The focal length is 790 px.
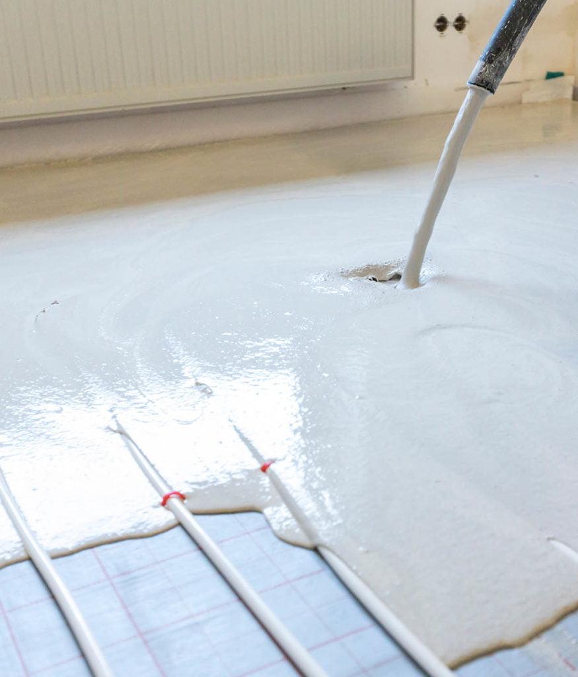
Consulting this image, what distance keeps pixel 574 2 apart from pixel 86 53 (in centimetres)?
188

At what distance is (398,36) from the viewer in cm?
254

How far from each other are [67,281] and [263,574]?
83 centimetres

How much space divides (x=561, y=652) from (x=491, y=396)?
0.39 metres

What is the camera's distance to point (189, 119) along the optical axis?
2432 mm

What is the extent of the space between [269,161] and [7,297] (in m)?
1.07

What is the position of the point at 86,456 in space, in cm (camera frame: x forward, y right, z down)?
(88, -22, 13)

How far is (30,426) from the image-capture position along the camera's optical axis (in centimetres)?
94

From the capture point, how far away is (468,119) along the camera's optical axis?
1.27m

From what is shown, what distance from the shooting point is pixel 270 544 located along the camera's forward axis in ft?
2.44

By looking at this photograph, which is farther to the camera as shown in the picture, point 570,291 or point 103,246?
point 103,246

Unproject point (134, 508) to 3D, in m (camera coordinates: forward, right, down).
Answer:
(0.79, -0.15, 0.17)

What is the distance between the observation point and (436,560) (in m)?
0.71

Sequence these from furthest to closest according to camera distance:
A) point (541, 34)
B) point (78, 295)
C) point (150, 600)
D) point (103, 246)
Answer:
point (541, 34), point (103, 246), point (78, 295), point (150, 600)

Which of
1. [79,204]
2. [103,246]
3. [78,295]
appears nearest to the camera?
[78,295]

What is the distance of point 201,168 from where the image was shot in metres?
2.15

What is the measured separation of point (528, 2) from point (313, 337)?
59 centimetres

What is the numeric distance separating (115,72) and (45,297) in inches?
42.8

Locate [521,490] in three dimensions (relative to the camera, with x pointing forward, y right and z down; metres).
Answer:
(0.79, 0.23, 0.15)

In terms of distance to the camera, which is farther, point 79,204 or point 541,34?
point 541,34

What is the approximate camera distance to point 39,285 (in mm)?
1373

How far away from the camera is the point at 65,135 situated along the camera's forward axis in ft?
7.51

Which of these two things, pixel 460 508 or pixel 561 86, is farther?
pixel 561 86
